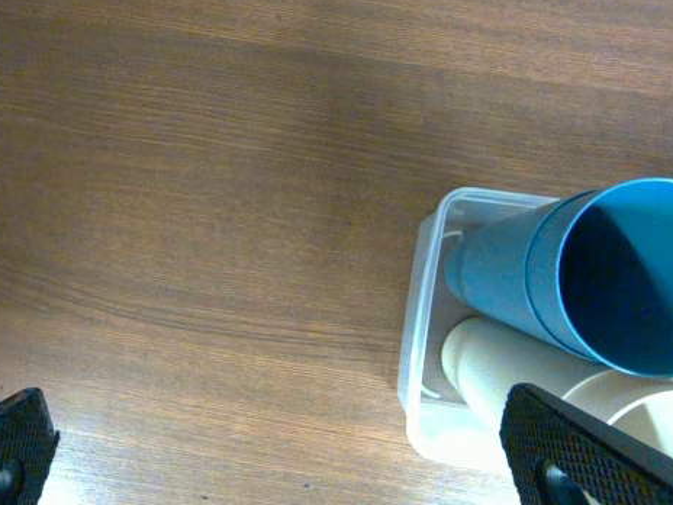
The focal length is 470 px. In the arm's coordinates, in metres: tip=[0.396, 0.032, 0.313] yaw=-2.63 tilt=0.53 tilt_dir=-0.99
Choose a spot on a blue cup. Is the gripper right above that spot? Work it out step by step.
Blue cup: pixel (608, 272)
Going straight down, the gripper lands at: (296, 310)
Error right in the image ~ 0.196 m
Error up in the image ~ 0.032 m
Image right, in the arm's axes = (cos(yaw), sin(yaw)) = (cos(-2.63), sin(-2.63)) = (-0.872, -0.490)
Image up, in the arm's axes = (-sin(yaw), cos(yaw)) = (0.490, -0.872)
Move = error right * image right + error up * image up = 0.196 * (-0.872, -0.490) + 0.032 * (0.490, -0.872) = (-0.155, -0.124) m
Goal = tip + move = (0.396, 0.032) + (-0.155, -0.124) = (0.241, -0.092) m
Distance to move = sqrt((-0.155)**2 + (-0.124)**2) = 0.198 m
Lined up (within 0.02 m)? 0.198 >= 0.02, so no
